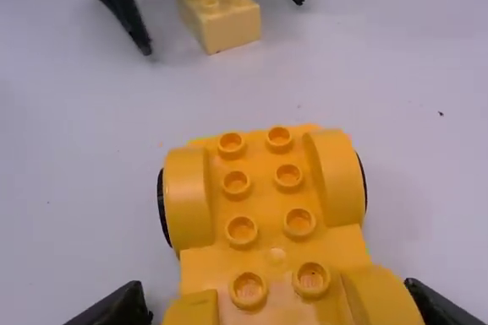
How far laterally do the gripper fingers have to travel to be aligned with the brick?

left: 26mm

